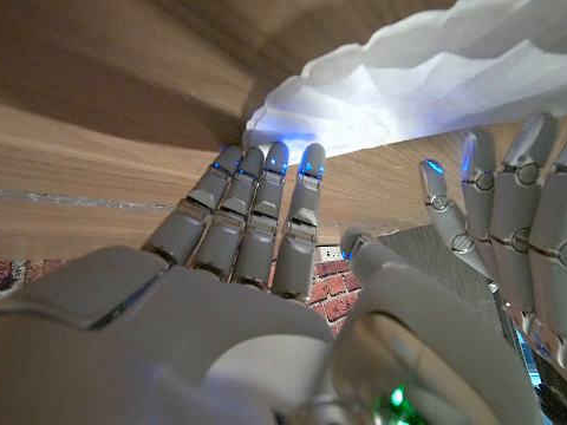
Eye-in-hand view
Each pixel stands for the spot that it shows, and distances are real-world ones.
how far between pixel (353,85) and pixel (0,365) 142 mm
how far between pixel (233,133) and pixel (229,165) 32 mm
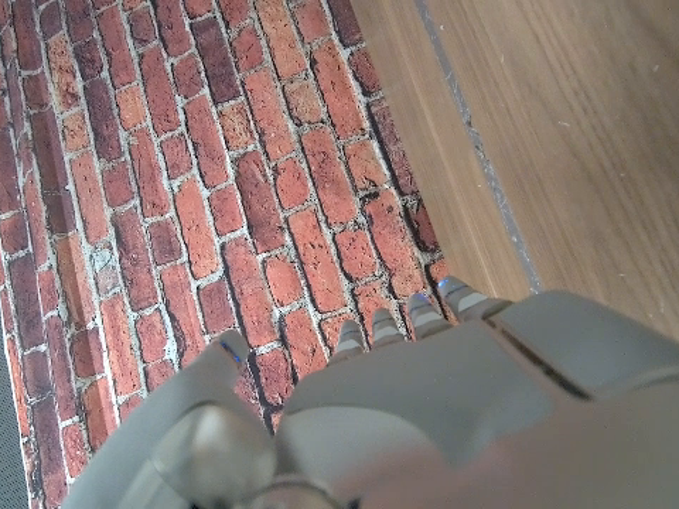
how far between pixel (371,202) and pixel (592,180) 403 mm
how far between pixel (266,205) and pixel (326,140) 158 mm
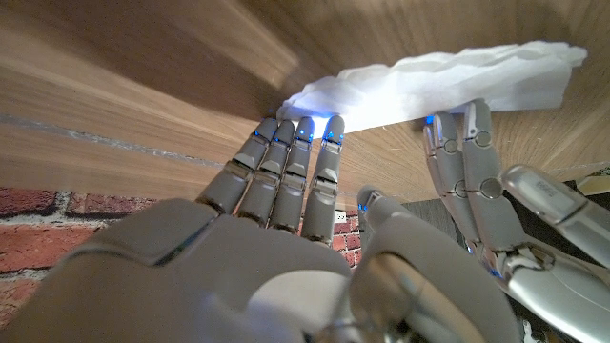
how far between pixel (223,60) and pixel (233,30) 16 mm
how far between pixel (186,133) and pixel (72,169) 137 mm
